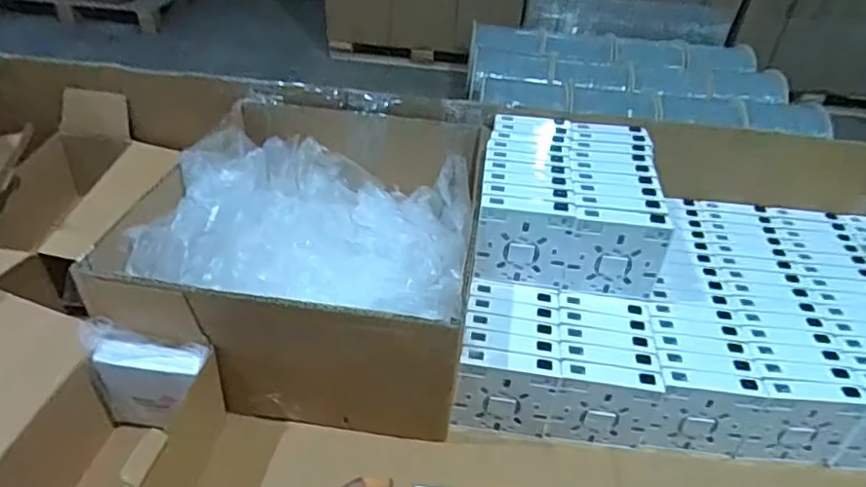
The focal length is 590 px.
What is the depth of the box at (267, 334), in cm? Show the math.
Opposite edges: (101, 316), (457, 316)
True span ≈ 36.7 cm
Apparent span = 457 − 101 = 356 px
Distance = focal length × true span ÷ apparent span = 590 × 36.7 ÷ 356 = 60.8 cm
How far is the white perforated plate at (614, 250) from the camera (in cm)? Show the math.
Opposite edges: (573, 237), (672, 237)
True span ≈ 9.3 cm
Apparent span = 672 − 573 = 99 px
Distance = focal length × true span ÷ apparent span = 590 × 9.3 ÷ 99 = 55.4 cm
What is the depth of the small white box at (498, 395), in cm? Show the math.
Opposite edges: (454, 393), (552, 409)
True span ≈ 8.8 cm
Apparent span = √((552 − 454)² + (409 − 393)²) = 99 px
Distance = focal length × true span ÷ apparent span = 590 × 8.8 ÷ 99 = 52.4 cm
